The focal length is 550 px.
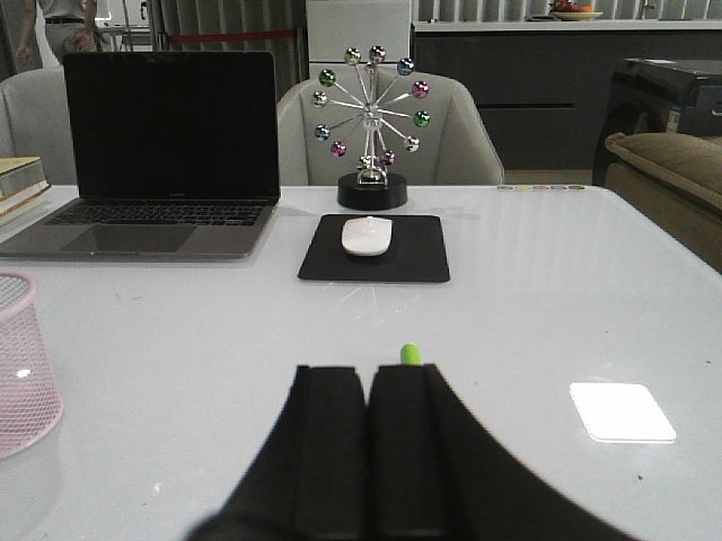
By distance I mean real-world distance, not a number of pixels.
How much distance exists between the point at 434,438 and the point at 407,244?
0.584 metres

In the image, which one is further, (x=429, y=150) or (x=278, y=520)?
(x=429, y=150)

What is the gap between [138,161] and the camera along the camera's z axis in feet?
2.695

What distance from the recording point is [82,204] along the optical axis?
80.9cm

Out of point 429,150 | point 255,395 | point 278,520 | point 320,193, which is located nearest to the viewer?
point 278,520

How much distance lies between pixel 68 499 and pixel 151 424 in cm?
7.3

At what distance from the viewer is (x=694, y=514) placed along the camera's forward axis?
1.001 ft

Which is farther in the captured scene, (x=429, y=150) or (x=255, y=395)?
(x=429, y=150)

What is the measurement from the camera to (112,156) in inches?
32.23

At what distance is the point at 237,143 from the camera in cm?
81.3

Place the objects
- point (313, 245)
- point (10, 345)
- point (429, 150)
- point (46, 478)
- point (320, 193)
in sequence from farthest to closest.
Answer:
point (429, 150)
point (320, 193)
point (313, 245)
point (46, 478)
point (10, 345)

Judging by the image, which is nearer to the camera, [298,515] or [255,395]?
[298,515]

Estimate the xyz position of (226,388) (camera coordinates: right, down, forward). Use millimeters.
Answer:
(-111, 103, 440)

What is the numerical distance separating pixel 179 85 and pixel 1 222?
0.975 ft

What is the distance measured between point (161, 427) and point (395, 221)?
435 mm

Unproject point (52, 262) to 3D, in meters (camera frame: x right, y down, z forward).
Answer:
(-0.398, 0.004, 0.708)

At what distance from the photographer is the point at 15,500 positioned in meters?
0.345

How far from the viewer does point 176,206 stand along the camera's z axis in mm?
806

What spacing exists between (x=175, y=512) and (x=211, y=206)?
0.538 metres

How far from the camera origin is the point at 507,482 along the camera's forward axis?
78mm

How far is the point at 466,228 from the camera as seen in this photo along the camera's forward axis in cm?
72.7

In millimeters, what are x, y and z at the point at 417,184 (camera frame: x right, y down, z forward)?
(96, -137, 1011)

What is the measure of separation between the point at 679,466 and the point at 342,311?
30.6 centimetres
